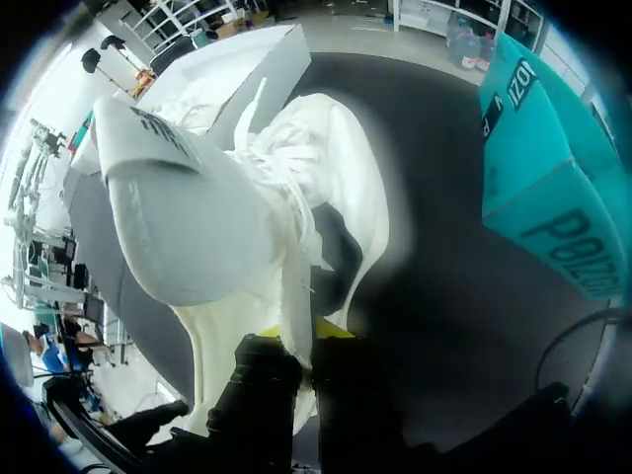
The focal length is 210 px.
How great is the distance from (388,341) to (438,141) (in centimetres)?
25.6

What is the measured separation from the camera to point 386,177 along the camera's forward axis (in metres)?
0.23

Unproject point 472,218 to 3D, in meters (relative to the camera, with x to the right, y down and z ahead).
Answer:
(0.193, -0.023, 0.192)

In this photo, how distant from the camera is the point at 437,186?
209 millimetres

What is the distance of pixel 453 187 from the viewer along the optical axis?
20.4cm

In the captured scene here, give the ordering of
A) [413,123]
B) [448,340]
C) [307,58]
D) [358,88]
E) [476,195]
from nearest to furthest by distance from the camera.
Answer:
[448,340], [476,195], [413,123], [358,88], [307,58]

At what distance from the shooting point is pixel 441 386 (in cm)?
16.0

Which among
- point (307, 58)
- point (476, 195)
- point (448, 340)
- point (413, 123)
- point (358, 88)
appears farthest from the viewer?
point (307, 58)

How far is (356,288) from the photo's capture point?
209mm

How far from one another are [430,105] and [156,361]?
0.63 metres

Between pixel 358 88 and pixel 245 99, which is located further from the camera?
pixel 358 88

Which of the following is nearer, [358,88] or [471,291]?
[471,291]

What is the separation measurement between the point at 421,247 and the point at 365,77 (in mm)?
290

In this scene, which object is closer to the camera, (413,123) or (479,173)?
(479,173)

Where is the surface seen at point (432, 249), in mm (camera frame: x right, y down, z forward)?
(133, 12, 198)

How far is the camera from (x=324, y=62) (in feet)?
0.97

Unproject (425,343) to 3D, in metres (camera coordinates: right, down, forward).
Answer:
(0.124, 0.113, 0.179)

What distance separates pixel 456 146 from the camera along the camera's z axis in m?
0.21

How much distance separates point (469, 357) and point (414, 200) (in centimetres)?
20.2

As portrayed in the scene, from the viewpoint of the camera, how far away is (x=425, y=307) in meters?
0.19

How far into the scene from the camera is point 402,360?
0.593 feet

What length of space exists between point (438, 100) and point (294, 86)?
244 millimetres
